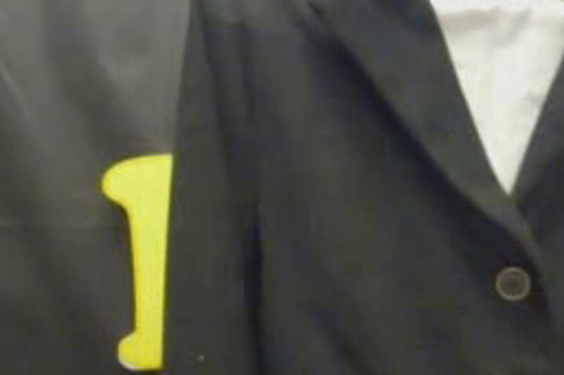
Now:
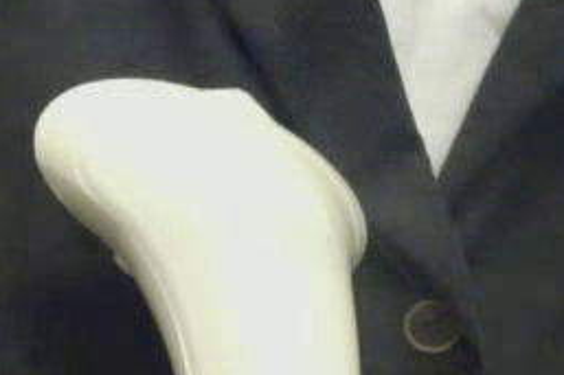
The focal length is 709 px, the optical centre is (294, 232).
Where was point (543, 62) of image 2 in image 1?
[562, 128]
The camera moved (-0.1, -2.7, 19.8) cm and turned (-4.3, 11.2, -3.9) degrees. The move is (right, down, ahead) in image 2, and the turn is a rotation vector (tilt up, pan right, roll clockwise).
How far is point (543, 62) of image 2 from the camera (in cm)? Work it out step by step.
Same point in image 1: (562, 128)
Lens distortion: too large to triangulate
Depth ≈ 24.4 cm
